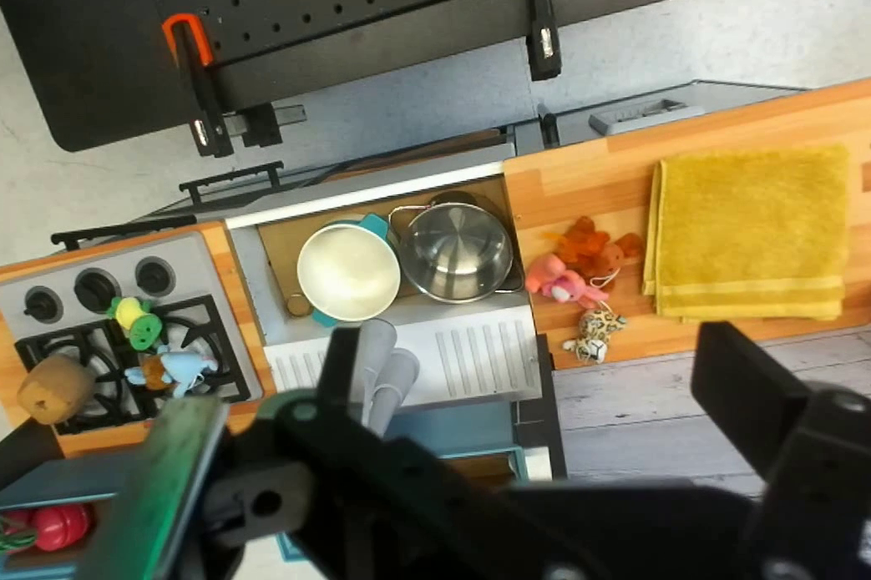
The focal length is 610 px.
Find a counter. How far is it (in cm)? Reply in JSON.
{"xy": [598, 175], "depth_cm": 62.5}
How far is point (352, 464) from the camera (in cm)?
9.1
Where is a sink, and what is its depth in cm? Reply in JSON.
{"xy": [257, 272], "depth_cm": 75.1}
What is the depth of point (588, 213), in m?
0.64
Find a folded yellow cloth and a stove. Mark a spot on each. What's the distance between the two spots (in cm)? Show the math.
Folded yellow cloth: at (751, 224), depth ~ 59.9 cm
Stove: at (126, 279), depth ~ 72.4 cm
Difference in the image plane ~ 67.4 cm
Depth difference = 72.4 - 59.9 = 12.5 cm
Total distance = sqrt(difference in the image plane**2 + depth difference**2) = sqrt(67.4**2 + 12.5**2) = 68.5 cm
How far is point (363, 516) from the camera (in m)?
0.09
